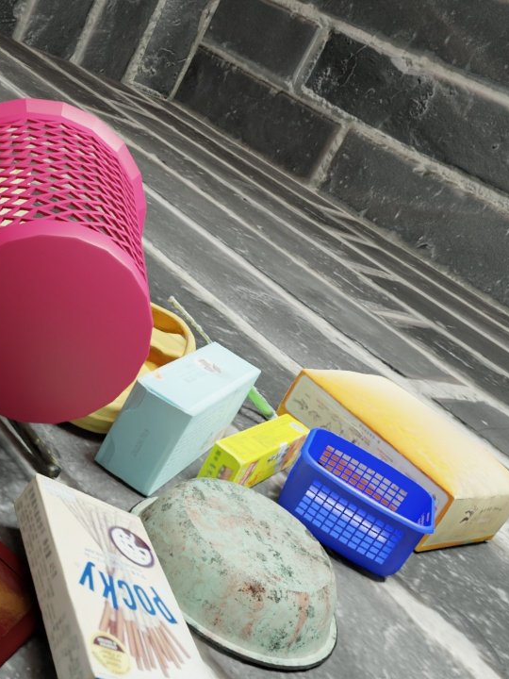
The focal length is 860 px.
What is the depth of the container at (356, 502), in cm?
69.1
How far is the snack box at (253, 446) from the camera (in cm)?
71.5
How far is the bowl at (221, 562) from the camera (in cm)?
56.5
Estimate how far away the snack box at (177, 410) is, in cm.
68.0
